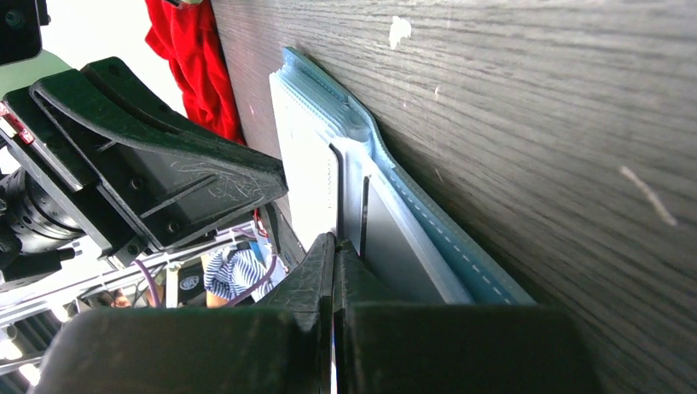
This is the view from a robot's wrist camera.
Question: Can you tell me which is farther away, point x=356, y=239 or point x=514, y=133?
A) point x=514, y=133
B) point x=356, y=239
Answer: B

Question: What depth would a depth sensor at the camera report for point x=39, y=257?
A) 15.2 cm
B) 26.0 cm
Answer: B

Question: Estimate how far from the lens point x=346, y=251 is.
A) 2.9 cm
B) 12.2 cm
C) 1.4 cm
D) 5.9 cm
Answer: B

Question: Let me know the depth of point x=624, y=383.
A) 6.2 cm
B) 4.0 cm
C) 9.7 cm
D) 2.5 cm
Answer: A

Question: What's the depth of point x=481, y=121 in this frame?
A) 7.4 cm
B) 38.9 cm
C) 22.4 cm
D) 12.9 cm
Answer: A

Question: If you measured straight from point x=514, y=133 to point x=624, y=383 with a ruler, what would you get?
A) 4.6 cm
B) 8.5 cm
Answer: A

